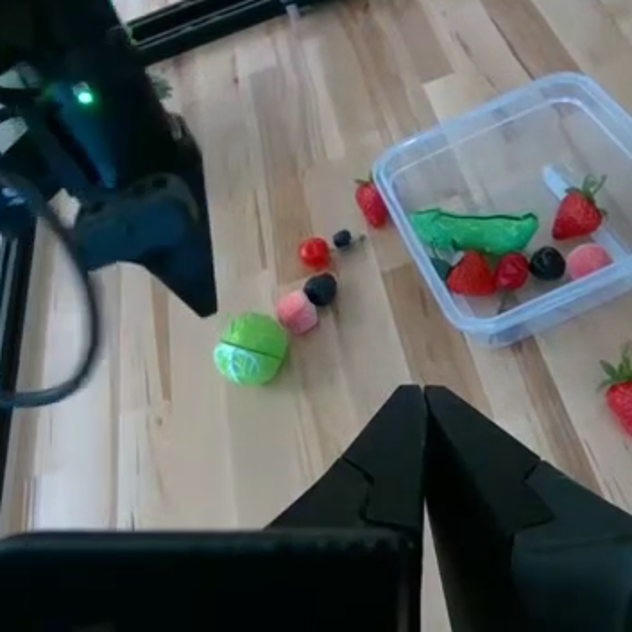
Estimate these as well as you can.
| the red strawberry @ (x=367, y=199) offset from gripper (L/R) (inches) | 0.8 to the left |
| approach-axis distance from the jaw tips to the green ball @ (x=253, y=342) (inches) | 10.9 |
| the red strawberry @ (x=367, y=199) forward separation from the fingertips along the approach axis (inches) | 14.4 |
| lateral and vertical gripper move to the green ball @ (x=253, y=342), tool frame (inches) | 3.9 to the left and 4.0 down |
